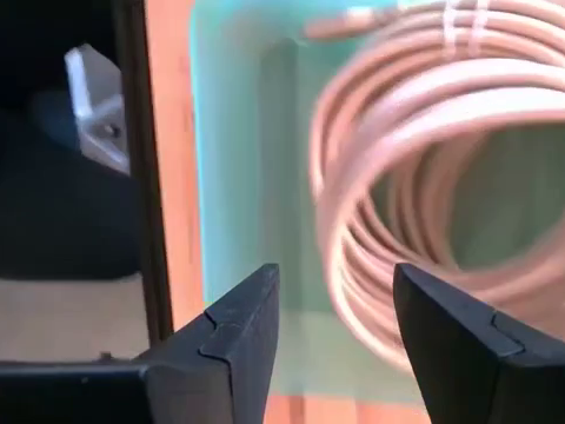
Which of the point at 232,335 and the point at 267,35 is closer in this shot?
the point at 232,335

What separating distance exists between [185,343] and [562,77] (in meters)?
0.148

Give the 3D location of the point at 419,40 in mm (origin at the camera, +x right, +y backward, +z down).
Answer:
(55, -149, -68)

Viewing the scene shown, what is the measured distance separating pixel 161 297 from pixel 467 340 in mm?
233

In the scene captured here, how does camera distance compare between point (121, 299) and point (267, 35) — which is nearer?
point (267, 35)

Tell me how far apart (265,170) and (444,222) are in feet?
0.355

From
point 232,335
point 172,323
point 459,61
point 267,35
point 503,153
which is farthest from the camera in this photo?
point 172,323

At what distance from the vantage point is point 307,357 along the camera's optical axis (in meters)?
0.249

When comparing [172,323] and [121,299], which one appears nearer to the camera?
[172,323]

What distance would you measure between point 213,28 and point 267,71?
43mm

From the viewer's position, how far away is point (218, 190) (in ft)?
0.812

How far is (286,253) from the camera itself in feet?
0.794

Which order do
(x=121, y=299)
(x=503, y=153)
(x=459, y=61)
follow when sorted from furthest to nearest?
1. (x=121, y=299)
2. (x=503, y=153)
3. (x=459, y=61)

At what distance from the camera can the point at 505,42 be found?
0.455 ft

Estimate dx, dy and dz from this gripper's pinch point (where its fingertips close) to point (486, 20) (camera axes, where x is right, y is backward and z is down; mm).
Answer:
(60, -31, -92)

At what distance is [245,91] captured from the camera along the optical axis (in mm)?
231

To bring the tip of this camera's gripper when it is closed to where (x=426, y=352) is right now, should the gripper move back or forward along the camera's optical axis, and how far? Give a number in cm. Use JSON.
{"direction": "back", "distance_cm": 2.7}

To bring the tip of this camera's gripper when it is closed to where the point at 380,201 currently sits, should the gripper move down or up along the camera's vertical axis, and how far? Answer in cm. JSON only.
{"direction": "up", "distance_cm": 2.4}

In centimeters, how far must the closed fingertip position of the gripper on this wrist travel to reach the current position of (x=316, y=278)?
13.3

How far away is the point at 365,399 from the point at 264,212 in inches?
5.43

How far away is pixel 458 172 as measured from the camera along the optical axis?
190mm

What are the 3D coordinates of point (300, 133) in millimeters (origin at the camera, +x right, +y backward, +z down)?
(11, -226, -46)

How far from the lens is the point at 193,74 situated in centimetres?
24.0

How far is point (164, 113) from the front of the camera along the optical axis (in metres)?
0.250

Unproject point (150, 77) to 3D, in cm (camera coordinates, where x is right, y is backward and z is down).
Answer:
(-8.4, -24.9, -8.6)

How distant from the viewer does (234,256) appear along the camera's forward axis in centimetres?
25.3

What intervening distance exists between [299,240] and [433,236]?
0.081 metres
